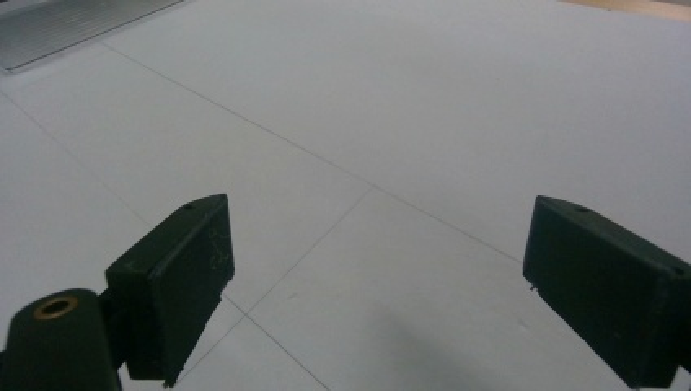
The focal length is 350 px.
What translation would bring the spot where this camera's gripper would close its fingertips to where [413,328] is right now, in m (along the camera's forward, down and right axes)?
(0.034, 0.046, 0.020)

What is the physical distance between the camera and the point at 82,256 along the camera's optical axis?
18.0 cm

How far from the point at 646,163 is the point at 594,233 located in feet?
0.579

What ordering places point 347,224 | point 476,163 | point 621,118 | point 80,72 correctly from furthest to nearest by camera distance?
point 80,72 > point 621,118 > point 476,163 > point 347,224

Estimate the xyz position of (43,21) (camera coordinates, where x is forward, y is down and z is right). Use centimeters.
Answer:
(37.5, -18.6, -32.1)

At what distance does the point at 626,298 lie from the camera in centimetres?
6.6

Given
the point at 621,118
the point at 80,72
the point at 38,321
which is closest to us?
the point at 38,321

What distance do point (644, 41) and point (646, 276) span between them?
1.068 feet

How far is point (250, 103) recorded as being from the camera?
0.260 metres

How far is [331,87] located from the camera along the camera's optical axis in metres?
0.267

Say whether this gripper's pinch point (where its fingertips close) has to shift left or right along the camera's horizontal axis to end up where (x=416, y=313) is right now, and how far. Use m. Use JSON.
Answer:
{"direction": "right", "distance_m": 0.022}

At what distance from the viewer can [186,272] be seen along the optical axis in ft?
0.234

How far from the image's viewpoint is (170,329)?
0.219 ft

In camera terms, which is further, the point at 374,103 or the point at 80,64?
the point at 80,64

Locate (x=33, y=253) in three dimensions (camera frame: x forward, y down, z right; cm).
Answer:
(18.3, 3.0, -16.2)

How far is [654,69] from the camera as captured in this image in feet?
0.853

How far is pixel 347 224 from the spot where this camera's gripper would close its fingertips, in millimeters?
71

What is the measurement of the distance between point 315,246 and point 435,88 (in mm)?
155

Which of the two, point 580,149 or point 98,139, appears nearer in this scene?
point 580,149

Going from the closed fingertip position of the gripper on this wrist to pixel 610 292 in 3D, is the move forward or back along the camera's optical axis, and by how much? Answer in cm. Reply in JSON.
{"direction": "back", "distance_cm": 4.3}

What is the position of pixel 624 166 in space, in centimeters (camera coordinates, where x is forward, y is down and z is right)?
(19.8, -1.7, 15.9)

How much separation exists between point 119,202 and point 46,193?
0.051 meters

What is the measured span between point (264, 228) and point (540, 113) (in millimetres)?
192

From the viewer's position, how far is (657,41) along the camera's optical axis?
284 mm

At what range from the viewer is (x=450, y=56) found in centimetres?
28.7

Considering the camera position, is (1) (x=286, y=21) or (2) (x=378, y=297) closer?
(2) (x=378, y=297)

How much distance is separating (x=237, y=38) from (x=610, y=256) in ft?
1.120
